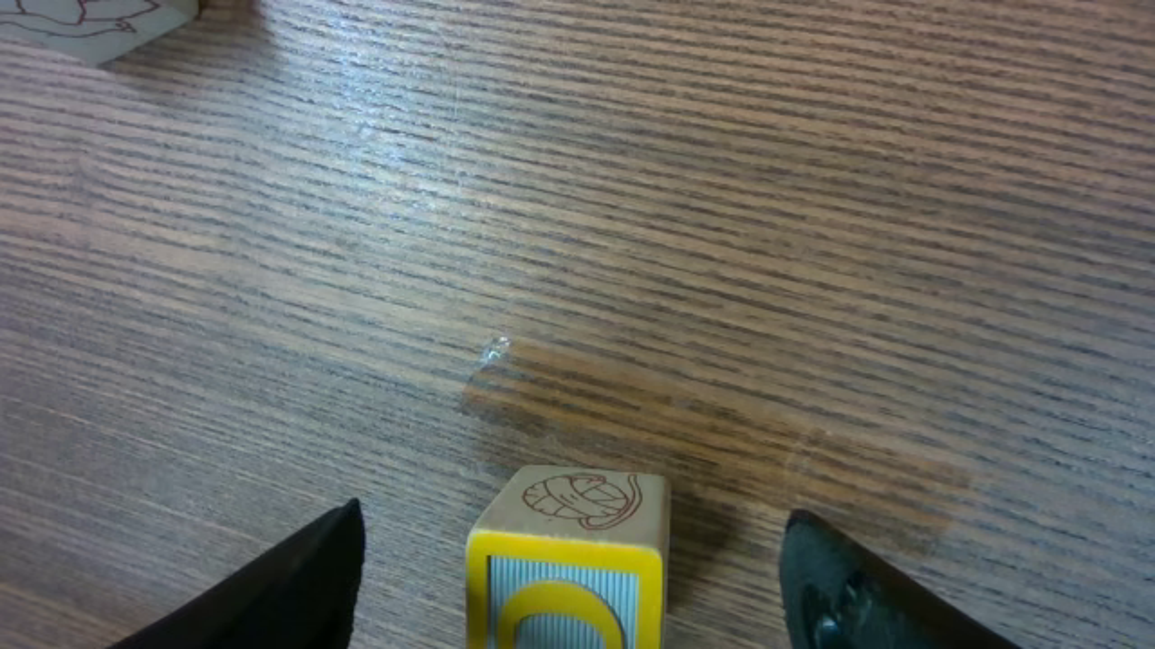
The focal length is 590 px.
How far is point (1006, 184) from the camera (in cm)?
9.5
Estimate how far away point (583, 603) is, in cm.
8.2
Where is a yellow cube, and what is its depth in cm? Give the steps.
Pixel: (567, 548)
Edge pixels: (468, 557), (666, 557)
Apparent size = 666 − 468 = 198 px
True size ≈ 2.9 cm
Depth = focal length × true size ÷ apparent size = 590 × 2.9 ÷ 198 = 8.6 cm
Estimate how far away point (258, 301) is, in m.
0.125
